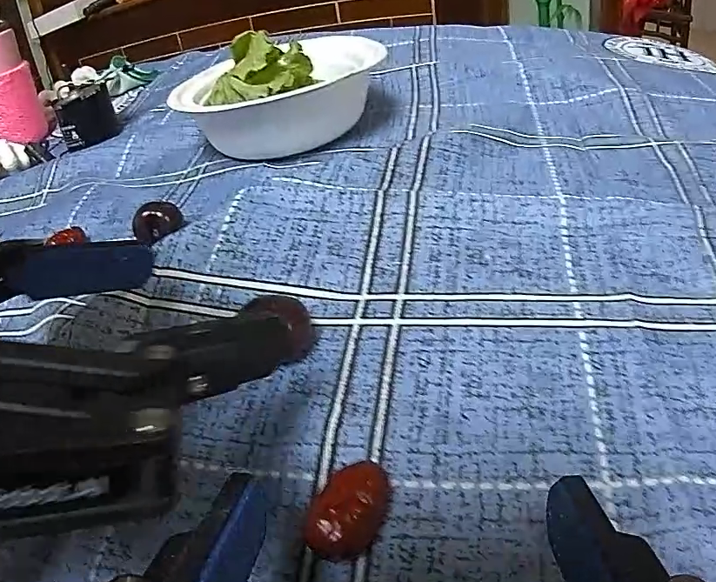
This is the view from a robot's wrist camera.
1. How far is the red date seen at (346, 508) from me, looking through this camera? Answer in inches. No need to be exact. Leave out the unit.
5
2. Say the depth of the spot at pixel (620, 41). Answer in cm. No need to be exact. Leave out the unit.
46
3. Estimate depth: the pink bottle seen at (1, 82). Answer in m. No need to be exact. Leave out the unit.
0.45
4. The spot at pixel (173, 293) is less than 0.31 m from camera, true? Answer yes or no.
Yes
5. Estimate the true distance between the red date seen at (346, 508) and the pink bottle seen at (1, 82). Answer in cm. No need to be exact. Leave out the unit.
58
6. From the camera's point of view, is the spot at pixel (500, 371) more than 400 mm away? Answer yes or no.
No
